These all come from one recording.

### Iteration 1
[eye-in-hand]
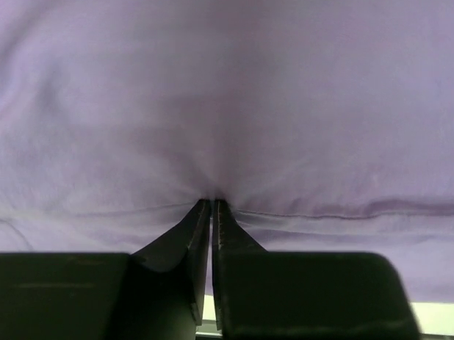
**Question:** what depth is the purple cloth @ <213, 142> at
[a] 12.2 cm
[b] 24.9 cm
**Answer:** a


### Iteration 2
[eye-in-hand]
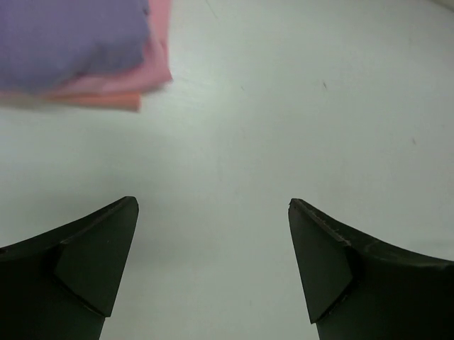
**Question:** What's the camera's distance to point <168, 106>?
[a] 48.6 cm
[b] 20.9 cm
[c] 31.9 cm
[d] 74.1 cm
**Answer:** c

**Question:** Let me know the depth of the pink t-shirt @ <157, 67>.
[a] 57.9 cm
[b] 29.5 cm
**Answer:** b

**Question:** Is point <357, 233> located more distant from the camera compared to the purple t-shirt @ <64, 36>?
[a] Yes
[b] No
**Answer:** b

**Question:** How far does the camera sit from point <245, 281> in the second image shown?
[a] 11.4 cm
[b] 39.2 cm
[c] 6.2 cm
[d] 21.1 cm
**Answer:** b

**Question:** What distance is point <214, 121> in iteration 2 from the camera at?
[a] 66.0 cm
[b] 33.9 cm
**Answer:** b

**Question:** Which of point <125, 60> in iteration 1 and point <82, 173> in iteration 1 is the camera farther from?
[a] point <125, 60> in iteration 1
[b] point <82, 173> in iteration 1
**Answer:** b

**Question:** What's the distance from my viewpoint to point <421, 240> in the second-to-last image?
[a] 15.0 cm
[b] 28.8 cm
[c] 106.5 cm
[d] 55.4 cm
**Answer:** a

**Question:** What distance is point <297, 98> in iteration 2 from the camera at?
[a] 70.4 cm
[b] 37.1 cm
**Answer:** b

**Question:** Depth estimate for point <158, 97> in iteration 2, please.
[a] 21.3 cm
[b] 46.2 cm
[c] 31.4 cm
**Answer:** c

